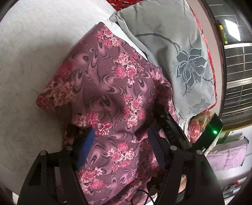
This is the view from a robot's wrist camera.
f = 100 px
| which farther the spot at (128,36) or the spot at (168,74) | the spot at (168,74) |
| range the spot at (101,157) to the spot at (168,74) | 33.1 cm |
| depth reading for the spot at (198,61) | 25.9 cm |
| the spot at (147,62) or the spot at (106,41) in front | the spot at (106,41) |
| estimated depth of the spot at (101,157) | 12.4 cm |
